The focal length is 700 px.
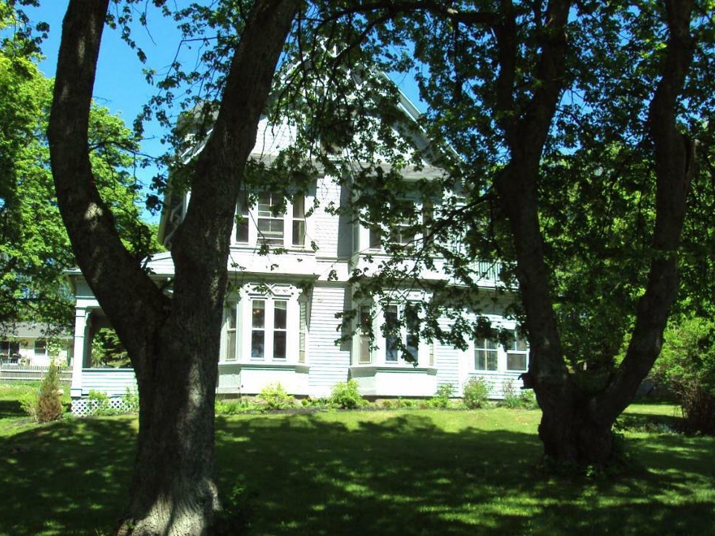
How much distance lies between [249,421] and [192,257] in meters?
11.2

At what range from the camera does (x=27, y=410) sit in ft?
62.7

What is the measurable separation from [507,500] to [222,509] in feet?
14.1

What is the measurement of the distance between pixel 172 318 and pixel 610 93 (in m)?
8.61

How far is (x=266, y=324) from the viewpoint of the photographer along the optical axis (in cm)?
2173

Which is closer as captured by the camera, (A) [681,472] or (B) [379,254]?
(A) [681,472]

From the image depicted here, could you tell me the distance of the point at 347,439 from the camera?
571 inches

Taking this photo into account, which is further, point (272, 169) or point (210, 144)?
point (272, 169)

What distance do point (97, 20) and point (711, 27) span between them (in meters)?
8.73

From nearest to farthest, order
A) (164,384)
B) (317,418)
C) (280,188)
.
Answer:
(164,384)
(280,188)
(317,418)

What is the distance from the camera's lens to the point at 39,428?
16.0 m

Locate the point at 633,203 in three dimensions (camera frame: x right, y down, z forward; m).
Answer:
(5.01, -1.17, 12.78)

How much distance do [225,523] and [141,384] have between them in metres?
1.43

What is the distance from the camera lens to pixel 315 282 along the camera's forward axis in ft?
72.0

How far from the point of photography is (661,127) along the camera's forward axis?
31.0 ft

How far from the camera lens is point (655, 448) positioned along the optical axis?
13391 mm

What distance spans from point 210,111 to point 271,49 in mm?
3246

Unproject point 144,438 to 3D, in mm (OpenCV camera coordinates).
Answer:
(-1879, 1510, 6161)

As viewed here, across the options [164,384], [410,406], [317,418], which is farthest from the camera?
[410,406]

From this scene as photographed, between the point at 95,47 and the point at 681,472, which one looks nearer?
the point at 95,47

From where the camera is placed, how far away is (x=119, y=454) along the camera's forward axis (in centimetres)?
1281

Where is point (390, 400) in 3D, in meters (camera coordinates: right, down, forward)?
(1.04, 4.11, 21.78)

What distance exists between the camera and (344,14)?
11.0 metres
